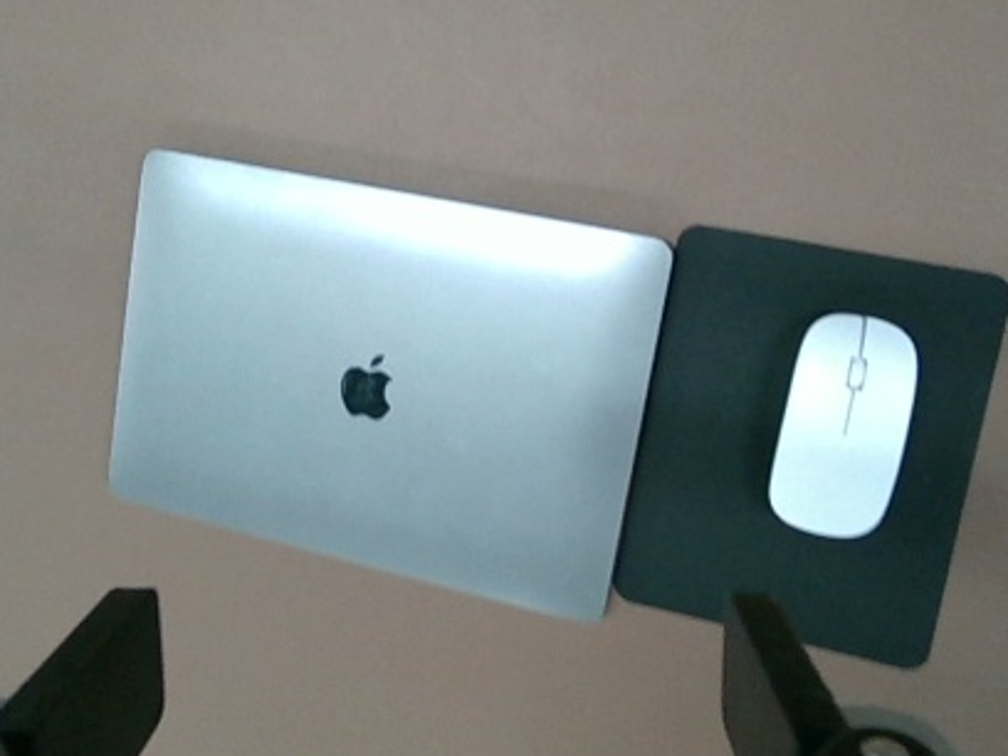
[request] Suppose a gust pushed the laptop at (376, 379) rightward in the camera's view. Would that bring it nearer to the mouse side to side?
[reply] Yes.
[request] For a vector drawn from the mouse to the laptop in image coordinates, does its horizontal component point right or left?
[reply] Left.
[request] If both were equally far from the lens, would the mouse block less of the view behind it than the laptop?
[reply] Yes.
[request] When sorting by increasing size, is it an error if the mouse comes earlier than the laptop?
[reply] No.
